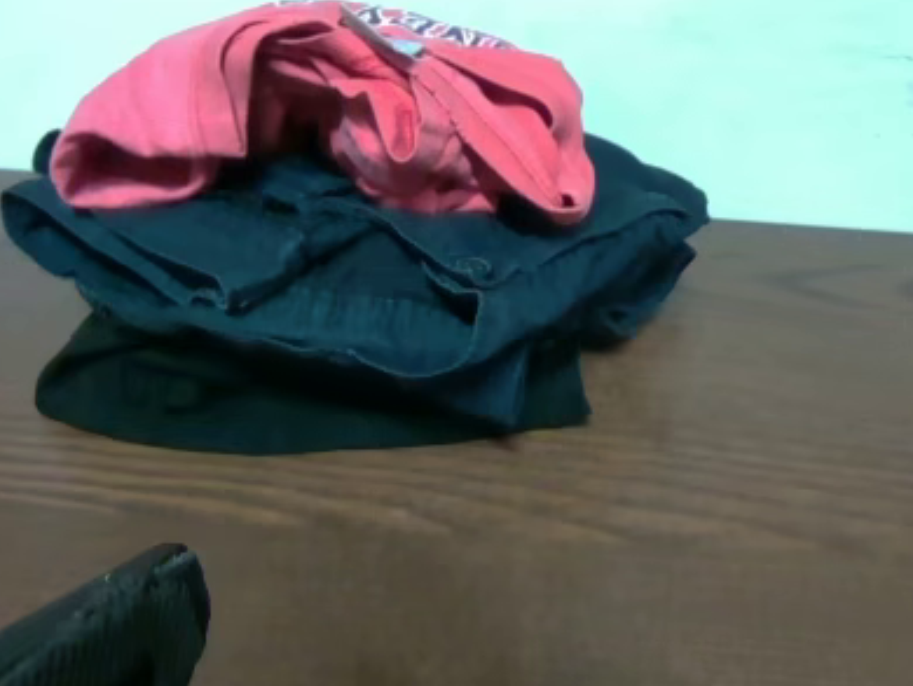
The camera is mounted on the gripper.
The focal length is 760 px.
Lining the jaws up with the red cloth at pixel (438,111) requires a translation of 53 mm to the left and 8 mm up.
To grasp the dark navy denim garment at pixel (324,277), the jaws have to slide left.
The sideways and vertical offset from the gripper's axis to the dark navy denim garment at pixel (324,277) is 99 mm to the left and 52 mm down.
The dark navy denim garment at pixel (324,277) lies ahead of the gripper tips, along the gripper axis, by 215 mm.
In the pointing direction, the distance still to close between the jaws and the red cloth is 249 mm.
